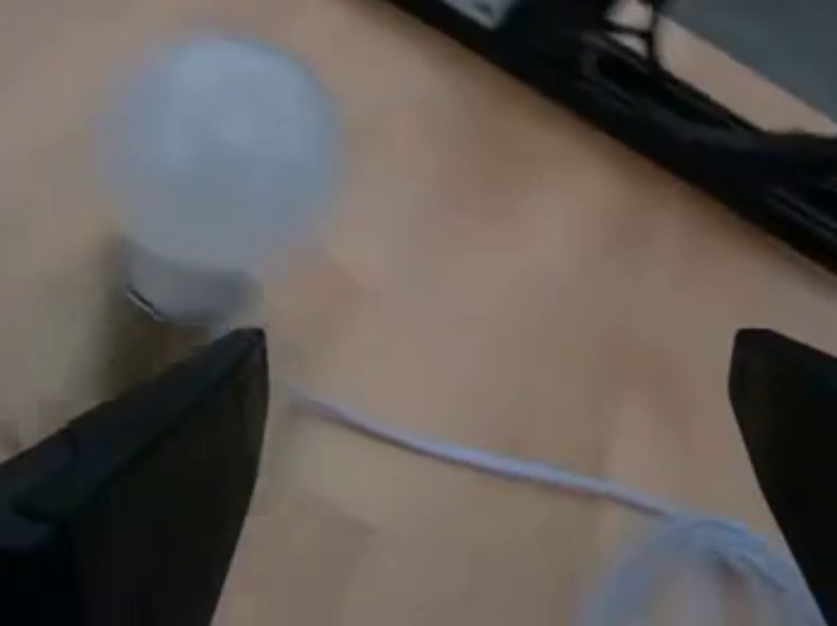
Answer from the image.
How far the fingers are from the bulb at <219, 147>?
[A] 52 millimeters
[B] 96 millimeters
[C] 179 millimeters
B
